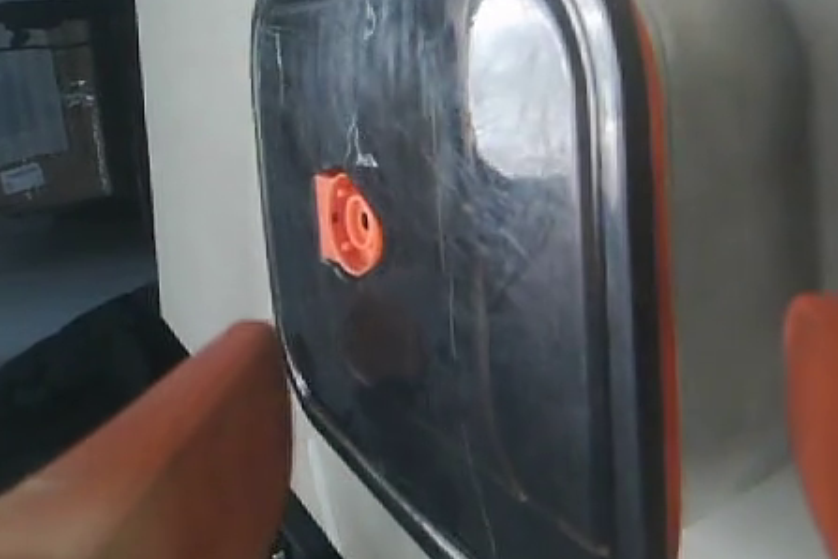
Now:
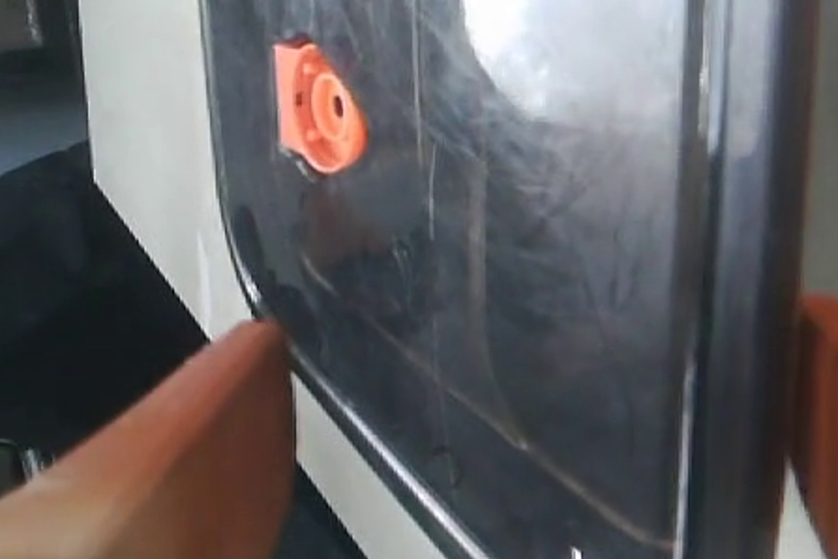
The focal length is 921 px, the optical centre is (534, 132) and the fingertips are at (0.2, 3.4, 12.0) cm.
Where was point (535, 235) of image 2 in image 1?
[499, 302]
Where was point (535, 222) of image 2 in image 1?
[498, 292]
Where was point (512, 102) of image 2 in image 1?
[480, 204]
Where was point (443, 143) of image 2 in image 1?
[436, 241]
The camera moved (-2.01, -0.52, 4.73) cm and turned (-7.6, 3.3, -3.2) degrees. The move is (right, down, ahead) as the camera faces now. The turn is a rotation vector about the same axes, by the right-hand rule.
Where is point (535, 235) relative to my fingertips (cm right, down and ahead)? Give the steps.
Same point in image 1: (499, 302)
Lens distortion: small
Corrected for the turn = (499, 302) rotated by (7.6, -3.3, 3.2) degrees = (441, 175)
Disparity in x = 441 − 535 = -94 px
Pixels from centre = 441 − 534 = -93 px
Depth = (focal length × move right − pixels from centre × move ahead) ÷ disparity = (921 × (-2.01) − (-93) × 4.73) ÷ (-94) = (-1851.21 − (-439.89)) ÷ (-94) = -1411.32 ÷ (-94) = 15.0 cm
Right of the camera = (x − centre x) × depth ÷ focal length = (535 − 534) × 15.0 ÷ 921 = 0.0 cm
Down from the camera = (y − centre y) × depth ÷ focal length = (235 − 132) × 15.0 ÷ 921 = 1.7 cm
From the fingertips = (right, down, depth) − fingertips = (0.0, 1.7, 15.0) − (0.2, 3.4, 12.0) = (-0.2, -1.7, 3.0) cm
If I closed now, would that point be between the fingertips? no
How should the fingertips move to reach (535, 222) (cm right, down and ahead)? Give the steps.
Same point in image 1: (498, 292)
Lens distortion: small
Corrected for the turn = (498, 292) rotated by (7.6, -3.3, 3.2) degrees = (440, 165)
Disparity in x = 440 − 535 = -95 px
Pixels from centre = 440 − 534 = -94 px
Depth = (focal length × move right − pixels from centre × move ahead) ÷ disparity = (921 × (-2.01) − (-94) × 4.73) ÷ (-95) = (-1851.21 − (-444.62)) ÷ (-95) = -1406.59 ÷ (-95) = 14.8 cm
Right of the camera = (x − centre x) × depth ÷ focal length = (535 − 534) × 14.8 ÷ 921 = 0.0 cm
Down from the camera = (y − centre y) × depth ÷ focal length = (222 − 132) × 14.8 ÷ 921 = 1.4 cm
From the fingertips = (right, down, depth) − fingertips = (0.0, 1.4, 14.8) − (0.2, 3.4, 12.0) = (-0.2, -2.0, 2.8) cm
If I closed now, would that point be between the fingertips? no
